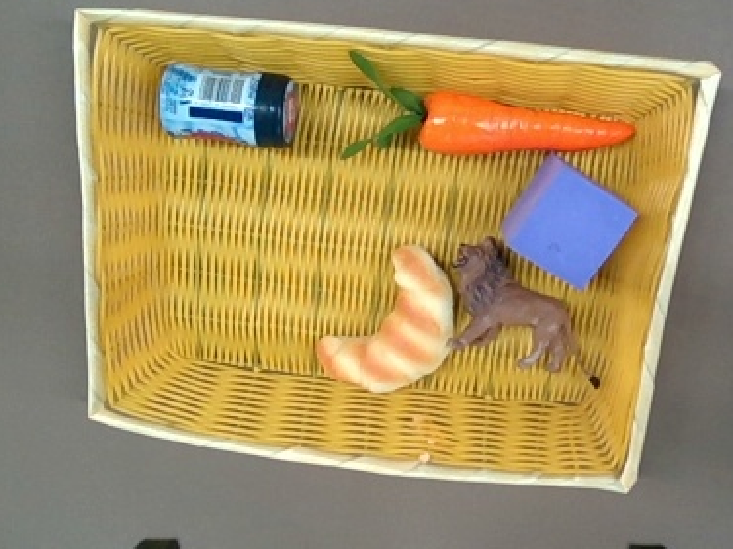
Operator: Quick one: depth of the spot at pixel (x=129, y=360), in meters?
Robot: 0.570 m
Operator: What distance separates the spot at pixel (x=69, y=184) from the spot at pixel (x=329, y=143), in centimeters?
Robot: 19.6 cm
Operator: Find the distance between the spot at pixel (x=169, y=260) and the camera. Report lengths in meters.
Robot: 0.577 m
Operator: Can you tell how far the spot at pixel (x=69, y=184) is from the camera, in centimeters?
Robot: 57.9 cm
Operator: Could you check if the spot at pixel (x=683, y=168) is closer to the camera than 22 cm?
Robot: no
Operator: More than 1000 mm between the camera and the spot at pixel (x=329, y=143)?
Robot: no
